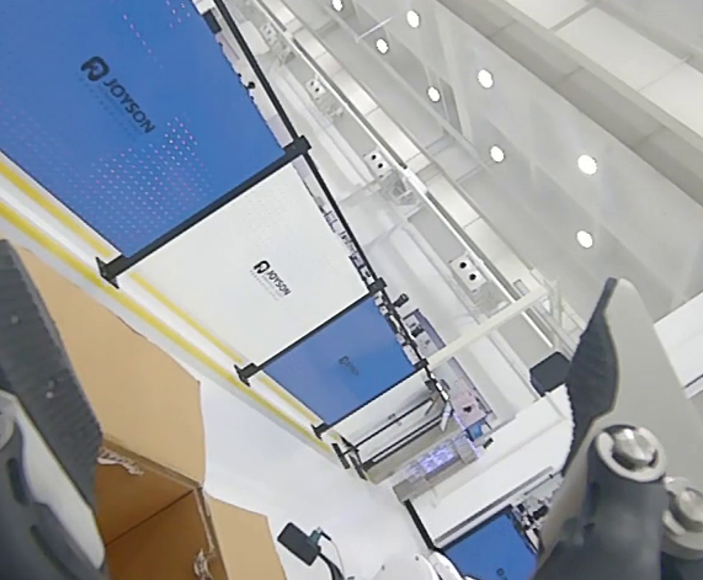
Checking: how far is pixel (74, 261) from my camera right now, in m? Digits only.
2.520
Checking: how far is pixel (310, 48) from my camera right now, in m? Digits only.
7.470
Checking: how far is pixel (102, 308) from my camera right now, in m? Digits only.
0.527
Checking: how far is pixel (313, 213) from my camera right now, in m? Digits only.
3.166
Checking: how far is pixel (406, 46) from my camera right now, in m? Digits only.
7.407
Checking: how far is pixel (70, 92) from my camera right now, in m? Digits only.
2.117
